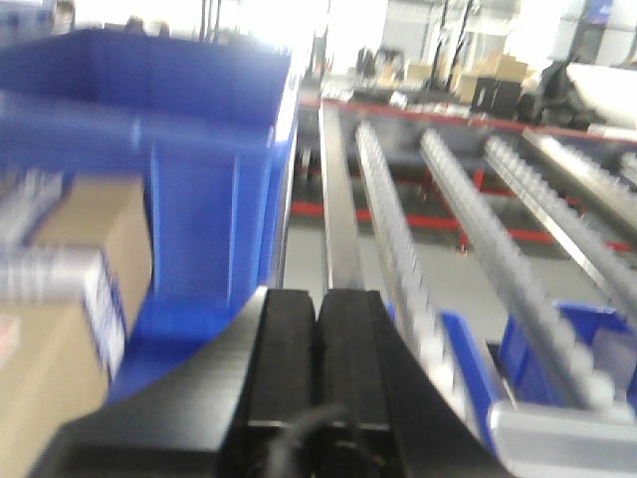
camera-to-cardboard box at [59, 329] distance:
279 millimeters
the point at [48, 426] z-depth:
272 millimeters
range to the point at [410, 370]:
86 millimeters
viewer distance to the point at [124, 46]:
802 millimeters
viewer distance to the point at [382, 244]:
694 millimeters
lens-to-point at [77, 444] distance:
58 millimeters
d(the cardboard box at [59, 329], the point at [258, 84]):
615 millimeters
